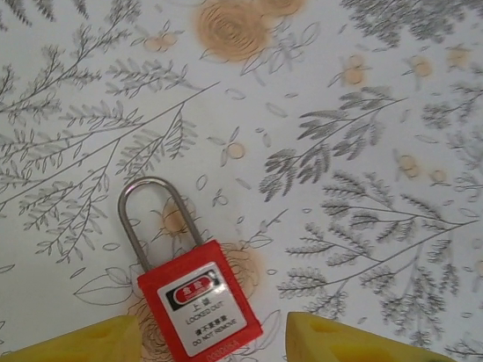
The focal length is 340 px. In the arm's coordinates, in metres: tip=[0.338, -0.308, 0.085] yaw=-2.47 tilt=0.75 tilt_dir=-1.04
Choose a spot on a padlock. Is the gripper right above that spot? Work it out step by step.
Padlock: pixel (206, 319)
Where the gripper would land: (195, 323)
Offset right in the image ≈ 0.005 m
Offset up in the image ≈ 0.001 m
Image right, in the arm's axes = (cos(yaw), sin(yaw)) = (cos(-2.47), sin(-2.47)) = (-0.783, -0.622)
Image up, in the arm's axes = (-sin(yaw), cos(yaw)) = (0.622, -0.783)
Move = offset right × image right + offset up × image up = 0.005 × (-0.783, -0.622) + 0.001 × (0.622, -0.783) = (-0.003, -0.004) m
New position = tip + move = (0.338, -0.308) + (-0.003, -0.004) = (0.335, -0.312) m
Distance to move = √((-0.003)² + (-0.004)²) = 0.005 m
Lined up (within 0.02 m)? 0.005 < 0.02, so yes
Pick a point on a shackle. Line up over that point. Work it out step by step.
Shackle: pixel (145, 180)
Where the gripper would land: (195, 323)
Offset right in the image ≈ -0.022 m
Offset up in the image ≈ 0.064 m
Image right, in the arm's axes = (cos(yaw), sin(yaw)) = (cos(-2.47), sin(-2.47)) = (-0.783, -0.622)
Image up, in the arm's axes = (-sin(yaw), cos(yaw)) = (0.622, -0.783)
Move = offset right × image right + offset up × image up = -0.022 × (-0.783, -0.622) + 0.064 × (0.622, -0.783) = (0.057, -0.036) m
New position = tip + move = (0.338, -0.308) + (0.057, -0.036) = (0.395, -0.344) m
Distance to move = √(0.057² + (-0.036)²) = 0.067 m
Already lined up (within 0.02 m)? 0.067 ≥ 0.02, so no
